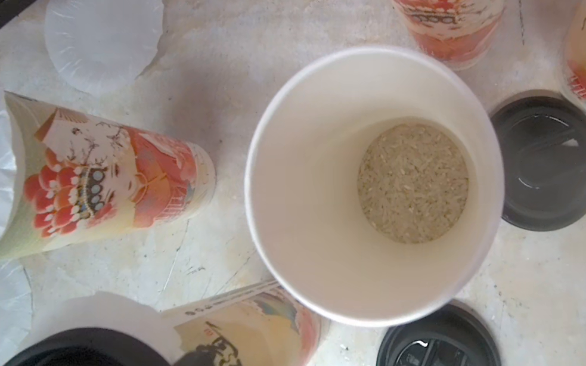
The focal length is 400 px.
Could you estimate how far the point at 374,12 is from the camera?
30.7cm

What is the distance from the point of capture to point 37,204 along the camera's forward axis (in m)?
0.223

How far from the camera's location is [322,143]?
0.193 meters

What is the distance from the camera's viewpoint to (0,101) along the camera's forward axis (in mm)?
199

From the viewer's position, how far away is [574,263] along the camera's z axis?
24.4 centimetres

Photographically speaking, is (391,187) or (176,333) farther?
(391,187)

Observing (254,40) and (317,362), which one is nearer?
(317,362)

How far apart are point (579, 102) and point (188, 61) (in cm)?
31.5

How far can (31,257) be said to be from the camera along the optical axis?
1.395ft

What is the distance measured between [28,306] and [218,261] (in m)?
0.177

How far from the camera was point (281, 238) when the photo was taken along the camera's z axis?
15.7 centimetres

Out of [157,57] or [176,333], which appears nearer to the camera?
[176,333]

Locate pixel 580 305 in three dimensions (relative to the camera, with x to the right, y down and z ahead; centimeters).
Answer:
(19.8, 8.1, 24.3)

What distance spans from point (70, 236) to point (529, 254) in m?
0.280

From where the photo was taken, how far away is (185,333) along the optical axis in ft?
0.619

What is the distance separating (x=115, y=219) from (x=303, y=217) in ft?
0.469

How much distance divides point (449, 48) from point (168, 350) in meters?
0.198

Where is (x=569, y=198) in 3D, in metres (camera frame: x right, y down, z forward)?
(0.183, 0.011, 0.231)

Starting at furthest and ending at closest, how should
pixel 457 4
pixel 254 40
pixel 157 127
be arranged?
pixel 157 127, pixel 254 40, pixel 457 4

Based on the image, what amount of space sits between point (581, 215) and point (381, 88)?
180 mm

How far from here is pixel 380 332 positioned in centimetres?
30.0

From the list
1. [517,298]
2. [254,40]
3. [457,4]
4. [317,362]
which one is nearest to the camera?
[457,4]

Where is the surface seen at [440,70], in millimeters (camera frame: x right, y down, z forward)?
(49, -35, 123)
